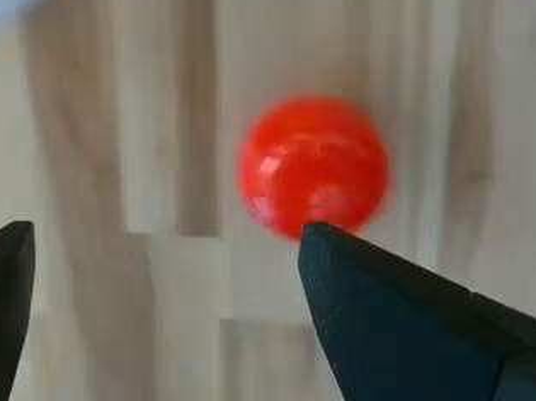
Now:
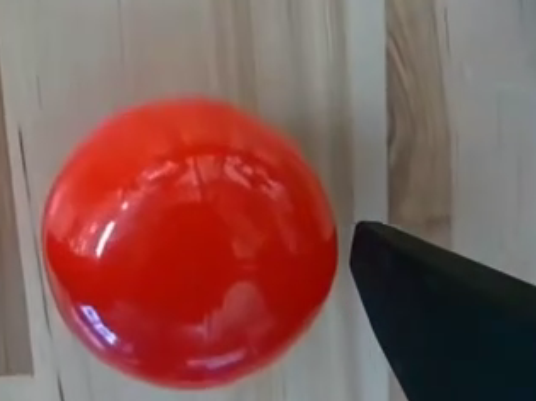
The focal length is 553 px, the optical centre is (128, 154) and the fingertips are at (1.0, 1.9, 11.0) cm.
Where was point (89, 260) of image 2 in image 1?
[258, 178]
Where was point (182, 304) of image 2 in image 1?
[309, 198]
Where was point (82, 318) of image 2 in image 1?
[252, 204]
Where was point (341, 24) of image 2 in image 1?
[424, 55]
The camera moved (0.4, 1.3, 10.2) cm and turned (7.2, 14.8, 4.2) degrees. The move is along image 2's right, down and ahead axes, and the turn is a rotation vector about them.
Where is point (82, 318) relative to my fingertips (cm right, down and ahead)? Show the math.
Same point in image 1: (252, 204)
Lens distortion: small
With the camera's turn undone = (252, 204) rotated by (-7.2, -14.8, -4.2) degrees = (114, 269)
Shift in y = 269 - 318 = -49 px
Pixels from centre = 269 - 154 = 115 px
Depth = (focal length · move down - pixels from centre · move ahead) / shift = (553 · 1.3 - 115 · 10.2) / (-49) = (718.9 - 1173) / (-49) = -454.1 / (-49) = 9.3 cm
Right of the camera = (x - centre x) · depth / focal length = (82 - 128) · 9.3 / 553 = -0.8 cm
Down from the camera = (y - centre y) · depth / focal length = (318 - 154) · 9.3 / 553 = 2.8 cm
Offset = (right, down, depth) - fingertips = (-0.8, 2.8, 9.3) - (1.0, 1.9, 11.0) = (-1.8, 0.9, -1.7) cm
Between the fingers? yes
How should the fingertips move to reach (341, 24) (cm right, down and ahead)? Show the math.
Same point in image 1: (424, 55)
Lens distortion: small
With the camera's turn undone = (424, 55) rotated by (-7.2, -14.8, -4.2) degrees = (252, 117)
Shift in y = 117 - 24 = 93 px
Pixels from centre = 117 - 154 = -37 px
Depth = (focal length · move down - pixels from centre · move ahead) / shift = (553 · 1.3 - (-37) · 10.2) / 93 = (718.9 - (-377.4)) / 93 = 1096.3 / 93 = 11.8 cm
Right of the camera = (x - centre x) · depth / focal length = (341 - 128) · 11.8 / 553 = 4.5 cm
Down from the camera = (y - centre y) · depth / focal length = (24 - 154) · 11.8 / 553 = -2.8 cm
Offset = (right, down, depth) - fingertips = (4.5, -2.8, 11.8) - (1.0, 1.9, 11.0) = (3.5, -4.7, 0.8) cm
Between the fingers? no
